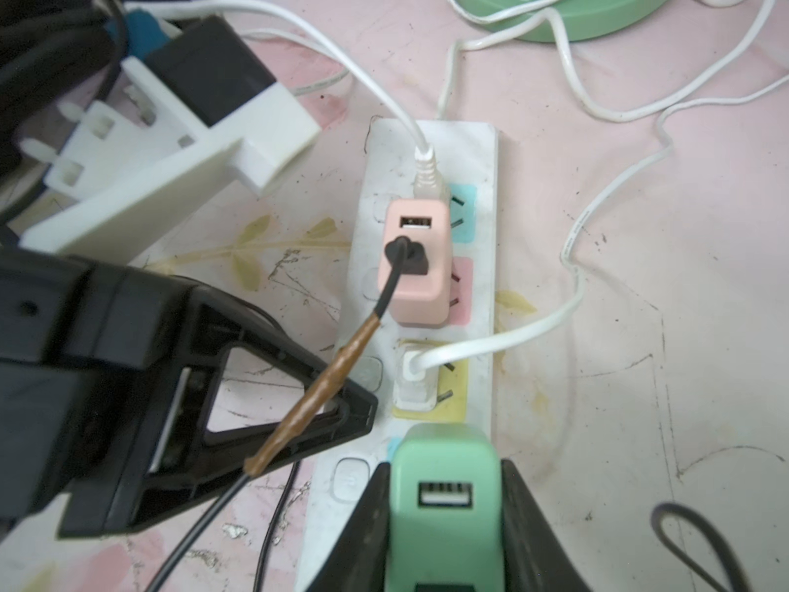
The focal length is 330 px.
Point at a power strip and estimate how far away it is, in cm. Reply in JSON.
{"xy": [479, 153], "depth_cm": 19.4}
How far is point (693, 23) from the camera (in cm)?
26.3
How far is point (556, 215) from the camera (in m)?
0.21
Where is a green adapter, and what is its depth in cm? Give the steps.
Location: (444, 512)
Endpoints: (390, 507), (501, 507)
Span in pixels = 501 - 390 = 111 px
Physical span ≈ 2.5 cm
Distance from the camera = focal length · physical span / span in pixels = 330 · 2.5 / 111 = 7.4 cm
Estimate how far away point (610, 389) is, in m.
0.18
